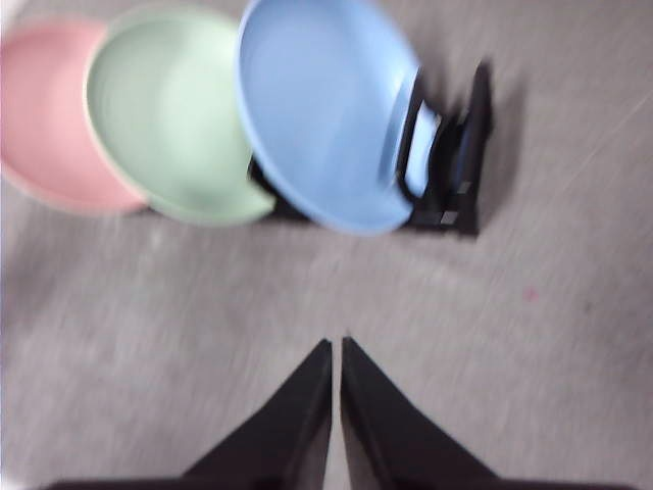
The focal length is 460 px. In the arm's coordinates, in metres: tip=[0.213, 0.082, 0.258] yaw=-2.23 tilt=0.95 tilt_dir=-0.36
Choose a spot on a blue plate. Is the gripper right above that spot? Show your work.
Blue plate: at (328, 70)
Spot straight below the gripper: (463, 449)
Gap right in the image ≈ -0.058 m
Gap up in the image ≈ 0.276 m
Image right, in the arm's axes = (cos(yaw), sin(yaw)) = (cos(-2.23), sin(-2.23)) = (-0.612, -0.790)
Image up, in the arm's axes = (-sin(yaw), cos(yaw)) = (0.790, -0.612)
Move = gap right × image right + gap up × image up = -0.058 × (-0.612, -0.790) + 0.276 × (0.790, -0.612) = (0.254, -0.123) m
Target = tip + move = (0.213, 0.082) + (0.254, -0.123) = (0.467, -0.041) m
Length of the move = √(0.254² + (-0.123)²) = 0.282 m
Lined up (within 0.02 m)? 0.282 ≥ 0.02, so no
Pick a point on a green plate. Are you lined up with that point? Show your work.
Green plate: at (164, 117)
Spot straight below the gripper: (463, 449)
Gap right in the image ≈ -0.203 m
Gap up in the image ≈ 0.257 m
Image right, in the arm's axes = (cos(yaw), sin(yaw)) = (cos(-2.23), sin(-2.23)) = (-0.612, -0.790)
Image up, in the arm's axes = (-sin(yaw), cos(yaw)) = (0.790, -0.612)
Move = gap right × image right + gap up × image up = -0.203 × (-0.612, -0.790) + 0.257 × (0.790, -0.612) = (0.327, 0.003) m
Target = tip + move = (0.213, 0.082) + (0.327, 0.003) = (0.540, 0.085) m
Length of the move = √(0.327² + 0.003²) = 0.327 m
Lined up (within 0.02 m)? 0.327 ≥ 0.02, so no
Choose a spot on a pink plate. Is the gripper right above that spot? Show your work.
Pink plate: at (53, 160)
Spot straight below the gripper: (463, 449)
Gap right in the image ≈ -0.333 m
Gap up in the image ≈ 0.250 m
Image right, in the arm's axes = (cos(yaw), sin(yaw)) = (cos(-2.23), sin(-2.23)) = (-0.612, -0.790)
Image up, in the arm's axes = (-sin(yaw), cos(yaw)) = (0.790, -0.612)
Move = gap right × image right + gap up × image up = -0.333 × (-0.612, -0.790) + 0.250 × (0.790, -0.612) = (0.401, 0.110) m
Target = tip + move = (0.213, 0.082) + (0.401, 0.110) = (0.614, 0.192) m
Length of the move = √(0.401² + 0.110²) = 0.416 m
Lined up (within 0.02 m)? 0.416 ≥ 0.02, so no
